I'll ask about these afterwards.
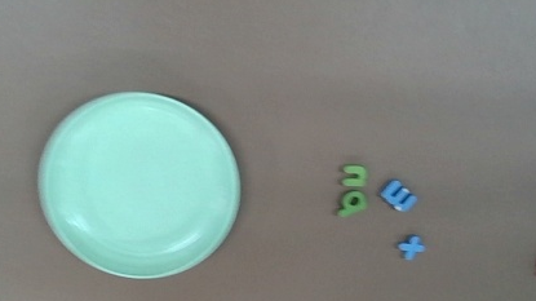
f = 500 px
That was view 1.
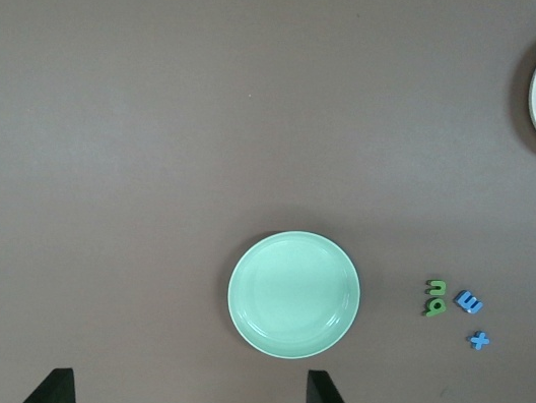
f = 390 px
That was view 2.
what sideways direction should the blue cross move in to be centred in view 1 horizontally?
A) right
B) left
B)
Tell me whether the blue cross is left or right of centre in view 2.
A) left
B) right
B)
